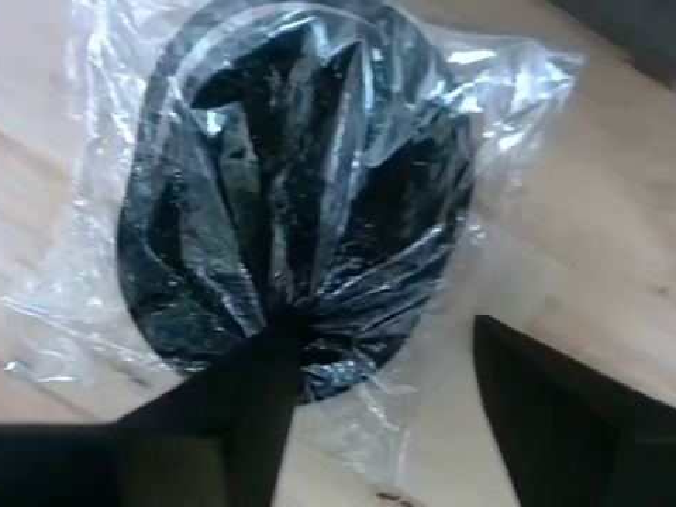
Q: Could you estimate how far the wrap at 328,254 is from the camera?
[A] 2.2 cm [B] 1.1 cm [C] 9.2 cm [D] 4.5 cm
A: C
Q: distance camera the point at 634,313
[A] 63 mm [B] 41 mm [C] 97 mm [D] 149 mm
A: C
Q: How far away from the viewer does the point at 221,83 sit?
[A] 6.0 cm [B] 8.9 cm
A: B
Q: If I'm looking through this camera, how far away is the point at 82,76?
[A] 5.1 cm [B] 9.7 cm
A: B
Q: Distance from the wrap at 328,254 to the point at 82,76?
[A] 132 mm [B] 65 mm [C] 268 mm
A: B
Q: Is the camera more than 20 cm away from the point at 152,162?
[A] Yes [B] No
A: B
